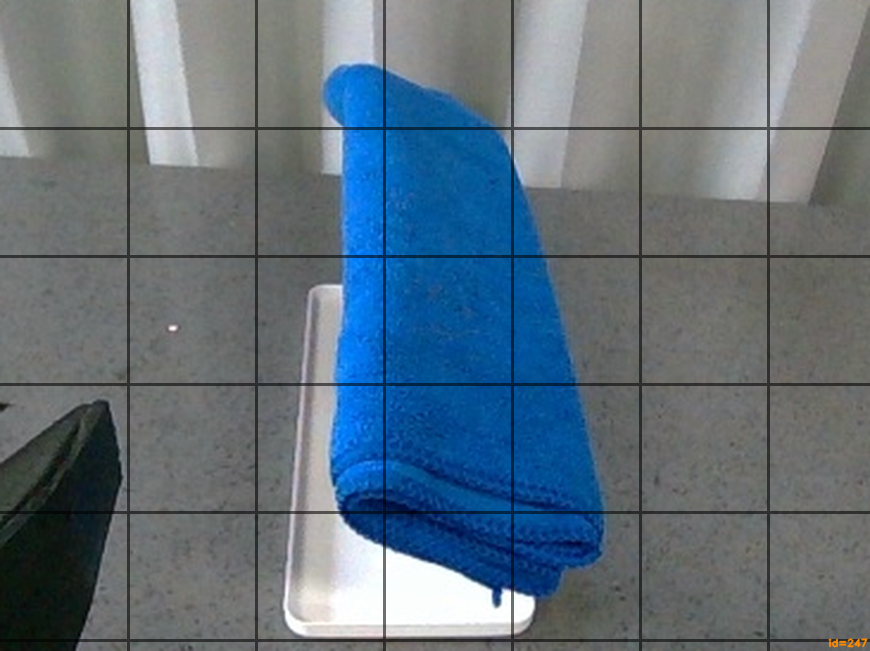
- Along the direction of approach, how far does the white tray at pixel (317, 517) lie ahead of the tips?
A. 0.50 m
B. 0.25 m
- B.
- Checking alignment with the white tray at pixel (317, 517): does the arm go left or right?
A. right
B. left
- B.
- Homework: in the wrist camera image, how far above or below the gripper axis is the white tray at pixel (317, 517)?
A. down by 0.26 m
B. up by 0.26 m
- A.
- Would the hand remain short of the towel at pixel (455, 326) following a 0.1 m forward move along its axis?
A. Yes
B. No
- A.
